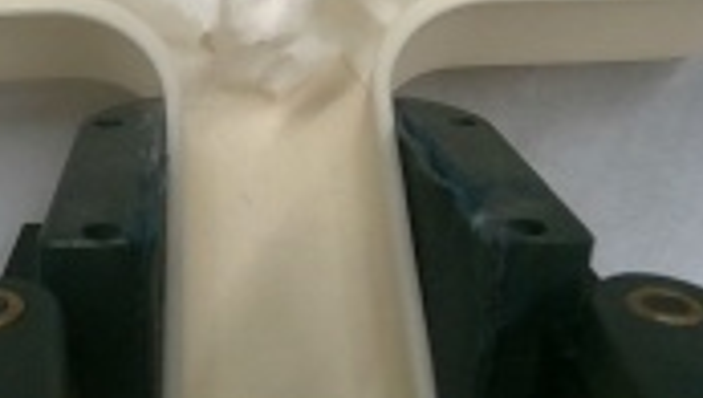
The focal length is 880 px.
Tell me how far into the scene pixel (611,111) sits, measured from the camera.
A: 144 mm
B: 288 mm
C: 580 mm
D: 1165 mm
A
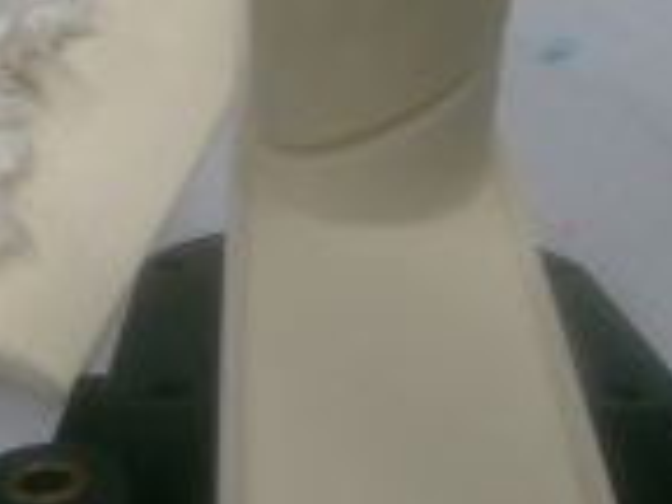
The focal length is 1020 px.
Tell me how far into the scene pixel (324,161) sits, measured from the camera.
A: 48 mm
B: 101 mm
B
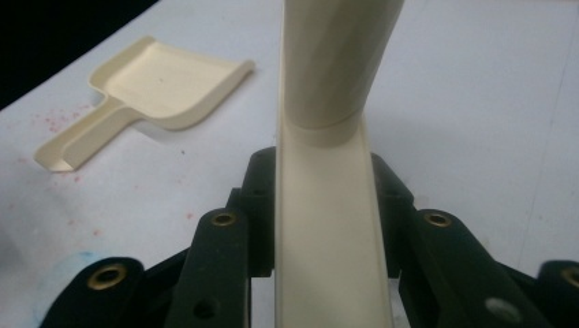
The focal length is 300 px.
Tell me how far into the scene the brush at (328,205) sits, measured from the camera.
A: 80 mm
B: 165 mm
C: 237 mm
D: 115 mm
A
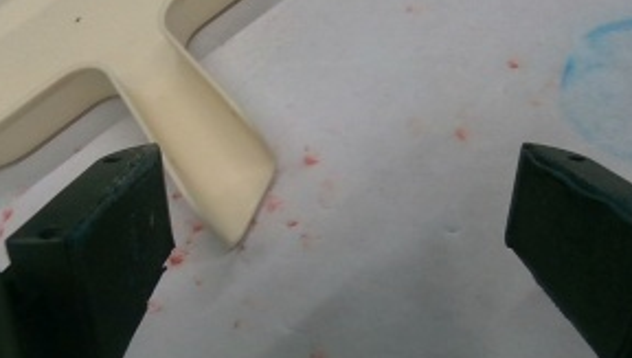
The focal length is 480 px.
Tell me how far into the scene the dustpan handle at (209,139) sits, measured from the camera.
A: 92 mm
B: 160 mm
C: 280 mm
B
